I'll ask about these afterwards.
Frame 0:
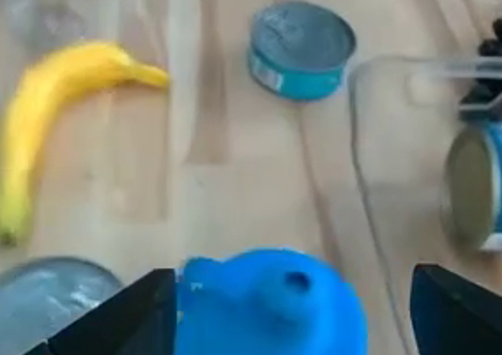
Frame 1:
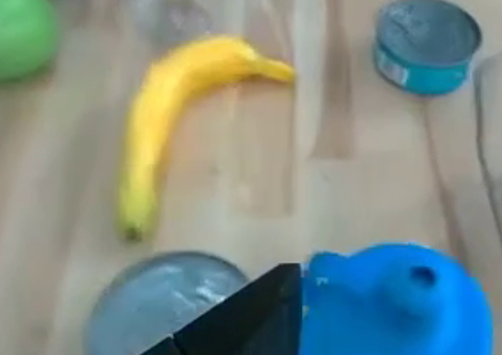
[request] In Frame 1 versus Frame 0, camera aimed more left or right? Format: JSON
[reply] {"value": "left"}
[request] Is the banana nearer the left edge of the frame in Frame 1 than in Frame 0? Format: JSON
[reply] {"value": "no"}
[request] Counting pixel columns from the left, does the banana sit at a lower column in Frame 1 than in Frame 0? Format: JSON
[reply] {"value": "no"}
